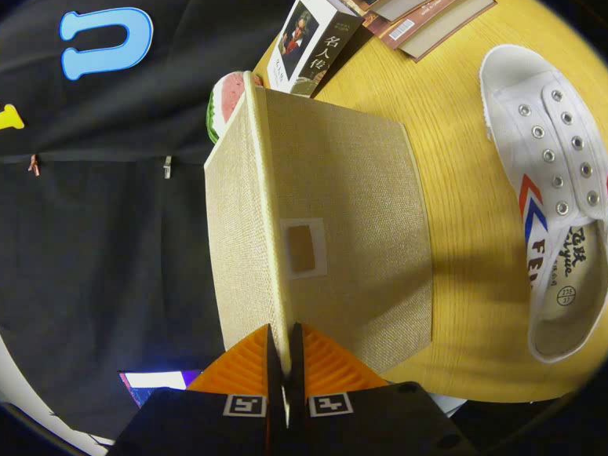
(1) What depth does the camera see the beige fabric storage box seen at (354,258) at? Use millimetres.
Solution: The depth is 173 mm.
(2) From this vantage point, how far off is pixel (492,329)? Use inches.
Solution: 6.8 in.
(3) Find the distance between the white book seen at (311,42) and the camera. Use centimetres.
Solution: Looks like 25.0 cm.
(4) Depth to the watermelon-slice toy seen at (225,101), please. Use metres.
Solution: Looks like 0.475 m.
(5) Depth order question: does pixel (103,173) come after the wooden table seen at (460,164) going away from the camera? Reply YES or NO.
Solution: YES.
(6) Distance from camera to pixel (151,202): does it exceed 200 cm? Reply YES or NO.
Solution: NO.
